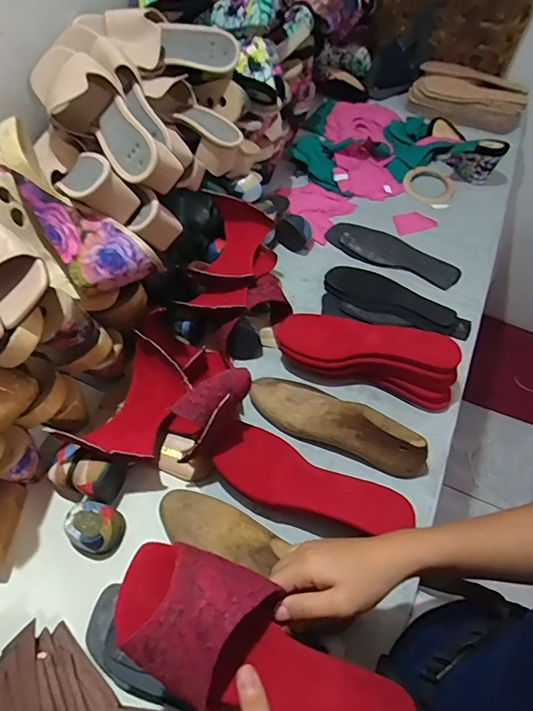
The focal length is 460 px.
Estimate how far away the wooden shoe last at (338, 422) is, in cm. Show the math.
Edges: (250, 388), (427, 458)
Actual size ≈ 24.3 cm
Size in the image = √((427 − 250)² + (458 − 388)²) = 190 px
Depth = focal length × actual size / size in the image = 460 × 24.3 / 190 = 58.8 cm
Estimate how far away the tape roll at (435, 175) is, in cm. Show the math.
Edges: (406, 174), (452, 197)
Actual size ≈ 10.5 cm
Size in the image = √((452 − 406)² + (197 − 174)²) = 51 px
Depth = focal length × actual size / size in the image = 460 × 10.5 / 51 = 94.7 cm
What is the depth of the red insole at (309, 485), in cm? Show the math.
Edges: (222, 439), (412, 527)
Actual size ≈ 24.1 cm
Size in the image = √((412 − 222)² + (527 − 439)²) = 209 px
Depth = focal length × actual size / size in the image = 460 × 24.1 / 209 = 53.0 cm
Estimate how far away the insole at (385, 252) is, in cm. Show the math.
Edges: (327, 231), (460, 278)
Actual size ≈ 25.1 cm
Size in the image = √((460 − 327)² + (278 − 231)²) = 141 px
Depth = focal length × actual size / size in the image = 460 × 25.1 / 141 = 81.9 cm
